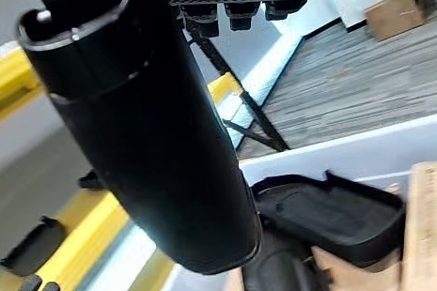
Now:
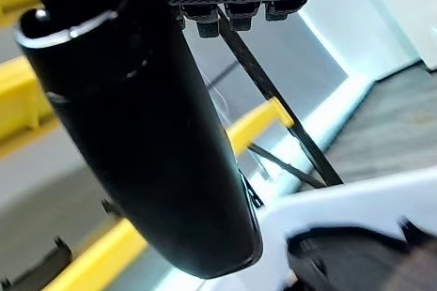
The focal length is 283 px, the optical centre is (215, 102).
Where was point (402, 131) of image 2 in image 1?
[326, 85]
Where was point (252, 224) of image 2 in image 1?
on the gripper
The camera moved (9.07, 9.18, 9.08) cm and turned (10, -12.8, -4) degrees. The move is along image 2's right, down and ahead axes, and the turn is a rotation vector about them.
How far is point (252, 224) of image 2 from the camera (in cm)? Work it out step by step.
In image 1: it moves with the camera, so can't triangulate
Depth ≈ 8.4 cm
